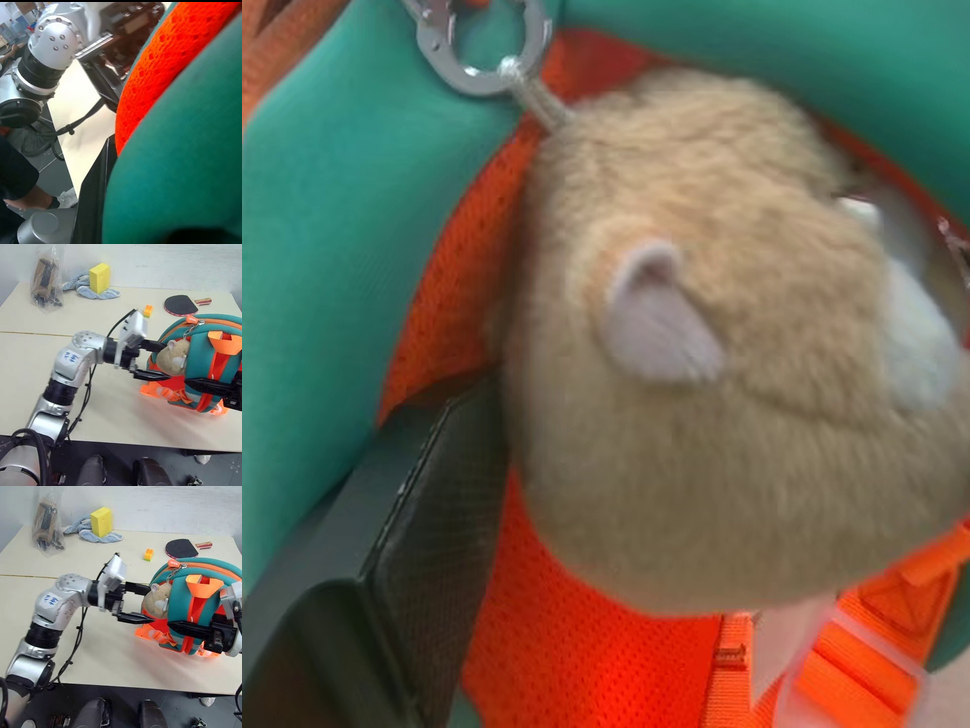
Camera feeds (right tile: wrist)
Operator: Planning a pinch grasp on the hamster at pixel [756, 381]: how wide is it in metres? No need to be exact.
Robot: About 0.05 m
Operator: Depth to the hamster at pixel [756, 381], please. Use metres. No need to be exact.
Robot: About 0.07 m
